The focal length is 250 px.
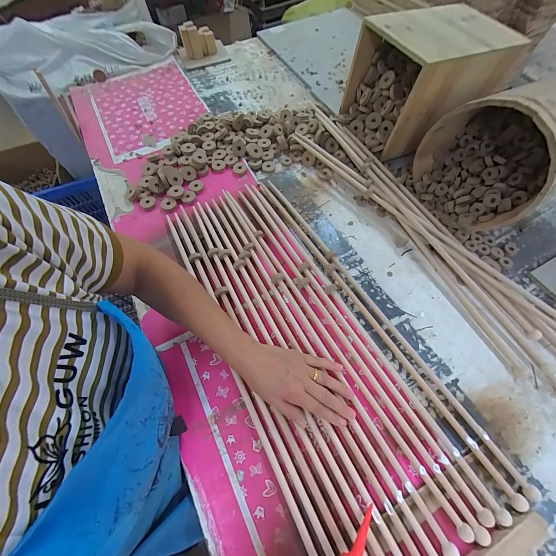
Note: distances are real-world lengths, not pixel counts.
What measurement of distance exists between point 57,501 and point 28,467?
32mm

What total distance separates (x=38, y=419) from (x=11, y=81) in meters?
1.122

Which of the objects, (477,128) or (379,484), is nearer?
(379,484)

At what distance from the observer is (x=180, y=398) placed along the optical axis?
0.404 m

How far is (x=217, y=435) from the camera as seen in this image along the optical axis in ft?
1.245

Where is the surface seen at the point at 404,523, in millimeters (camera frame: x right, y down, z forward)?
(170, 330, 331)

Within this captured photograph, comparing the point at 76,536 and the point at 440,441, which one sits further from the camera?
the point at 440,441

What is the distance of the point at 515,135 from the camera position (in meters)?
0.478

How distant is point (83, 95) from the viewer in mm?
770

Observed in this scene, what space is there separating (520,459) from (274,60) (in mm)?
1142

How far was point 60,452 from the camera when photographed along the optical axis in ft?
0.635

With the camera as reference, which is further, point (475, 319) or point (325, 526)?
point (475, 319)

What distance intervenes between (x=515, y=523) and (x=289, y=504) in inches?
11.60

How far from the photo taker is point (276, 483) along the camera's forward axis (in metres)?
0.352

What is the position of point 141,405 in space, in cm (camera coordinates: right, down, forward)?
(-13.6, 12.7, 24.4)

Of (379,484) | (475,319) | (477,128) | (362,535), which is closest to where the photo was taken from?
(362,535)

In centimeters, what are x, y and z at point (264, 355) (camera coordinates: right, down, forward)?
(-2.2, 12.1, 38.4)

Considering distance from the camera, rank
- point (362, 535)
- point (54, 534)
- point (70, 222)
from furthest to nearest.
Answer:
point (362, 535), point (70, 222), point (54, 534)

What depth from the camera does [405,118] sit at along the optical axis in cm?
51.3

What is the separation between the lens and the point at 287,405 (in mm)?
366

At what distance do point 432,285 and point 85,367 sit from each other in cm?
55.2

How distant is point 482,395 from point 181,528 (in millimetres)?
504

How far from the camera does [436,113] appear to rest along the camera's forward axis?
530mm
